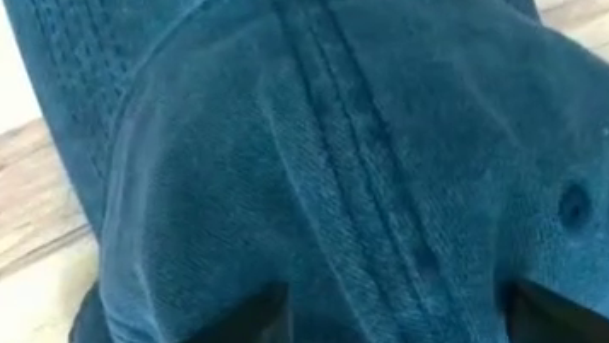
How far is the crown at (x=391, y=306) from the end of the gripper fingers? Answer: roughly 0.013 metres
